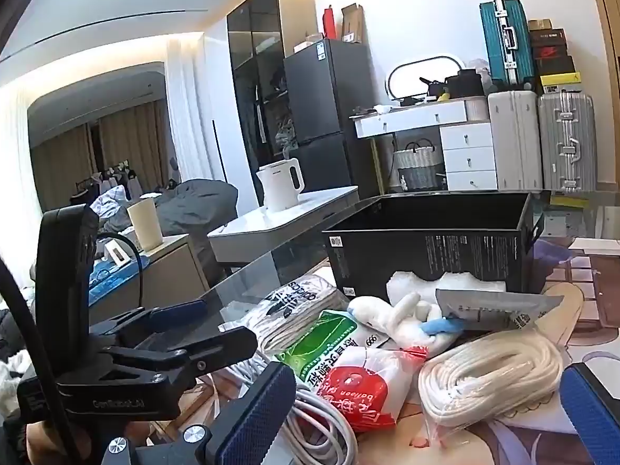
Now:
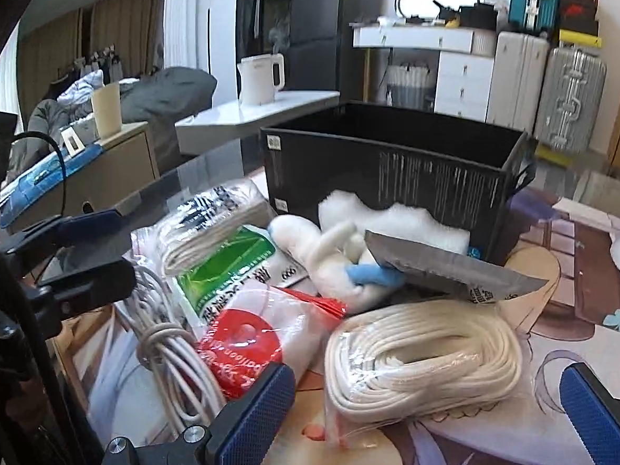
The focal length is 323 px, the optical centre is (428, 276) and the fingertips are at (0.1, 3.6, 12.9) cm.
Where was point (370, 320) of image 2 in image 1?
[446, 357]
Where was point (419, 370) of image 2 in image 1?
[488, 379]
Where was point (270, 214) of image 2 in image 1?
[342, 299]
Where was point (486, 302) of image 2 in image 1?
[527, 324]
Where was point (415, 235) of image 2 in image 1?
[466, 288]
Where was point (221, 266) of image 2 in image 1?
[316, 342]
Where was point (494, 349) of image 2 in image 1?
[540, 356]
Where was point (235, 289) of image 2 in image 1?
[332, 356]
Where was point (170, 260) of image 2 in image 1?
[265, 343]
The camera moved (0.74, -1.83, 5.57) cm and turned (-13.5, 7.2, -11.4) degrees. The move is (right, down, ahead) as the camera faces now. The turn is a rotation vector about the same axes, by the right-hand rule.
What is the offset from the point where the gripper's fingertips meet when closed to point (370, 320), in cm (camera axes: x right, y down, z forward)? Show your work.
Match in image 1: (446, 357)
Lens distortion: small
Corrected for the turn = (446, 357) rotated by (13.5, -7.2, 11.4) degrees = (397, 278)
Parallax in y = 278 - 320 = -42 px
Pixels from centre = 278 - 276 = 2 px
Depth = (focal length × move down - pixels from centre × move ahead) / parallax = (323 × (-1.83) - 2 × 5.57) / (-42) = (-591.09 - 11.14) / (-42) = -602.23 / (-42) = 14.3 cm
Right of the camera = (x - centre x) × depth / focal length = (370 - 428) × 14.3 / 323 = -2.6 cm
Down from the camera = (y - centre y) × depth / focal length = (320 - 276) × 14.3 / 323 = 1.9 cm
From the fingertips = (right, down, depth) - fingertips = (-2.6, 1.9, 14.3) - (0.1, 3.6, 12.9) = (-2.7, -1.7, 1.4) cm
Would closing now pinch that exact spot? no
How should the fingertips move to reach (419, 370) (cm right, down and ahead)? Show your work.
Match in image 1: (488, 379)
Lens distortion: small
Corrected for the turn = (488, 379) rotated by (13.5, -7.2, 11.4) degrees = (432, 305)
Parallax in y = 305 - 370 = -65 px
Pixels from centre = 305 - 276 = 29 px
Depth = (focal length × move down - pixels from centre × move ahead) / parallax = (323 × (-1.83) - 29 × 5.57) / (-65) = (-591.09 - 161.53) / (-65) = -752.62 / (-65) = 11.6 cm
Right of the camera = (x - centre x) × depth / focal length = (419 - 428) × 11.6 / 323 = -0.3 cm
Down from the camera = (y - centre y) × depth / focal length = (370 - 276) × 11.6 / 323 = 3.4 cm
From the fingertips = (right, down, depth) - fingertips = (-0.3, 3.4, 11.6) - (0.1, 3.6, 12.9) = (-0.4, -0.2, -1.3) cm
Would closing now pinch that exact spot? yes
